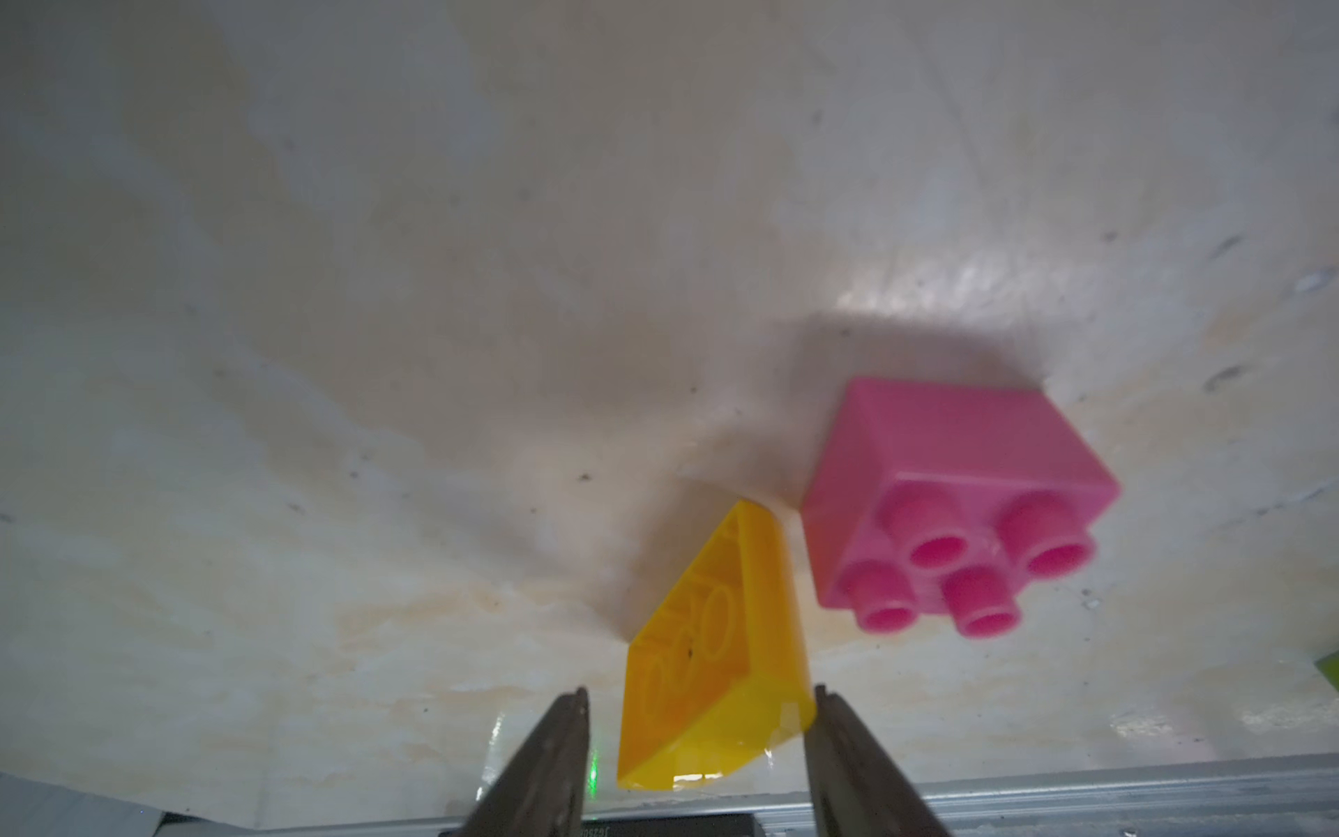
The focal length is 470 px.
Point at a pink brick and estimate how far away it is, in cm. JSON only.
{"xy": [950, 494], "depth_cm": 6.1}
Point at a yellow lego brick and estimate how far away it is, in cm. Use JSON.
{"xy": [717, 651], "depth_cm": 7.7}
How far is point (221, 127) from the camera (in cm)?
4.7
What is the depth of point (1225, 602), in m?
0.110
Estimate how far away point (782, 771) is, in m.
0.212
